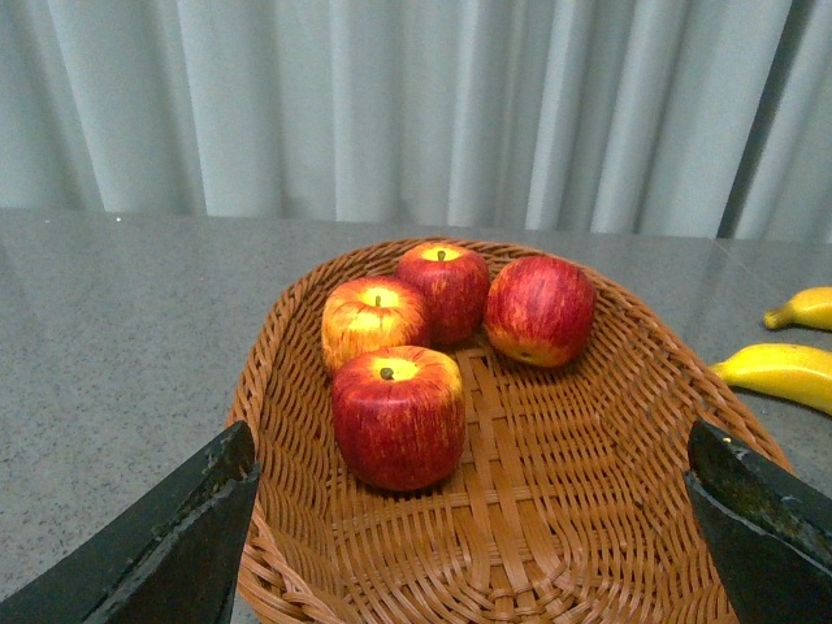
**Give me the in-plane correction for aiming the gripper at the wicker basket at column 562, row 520. Answer in a sentence.**
The end effector points straight at the wicker basket after shifting 2.5in to the right and 5.6in down.

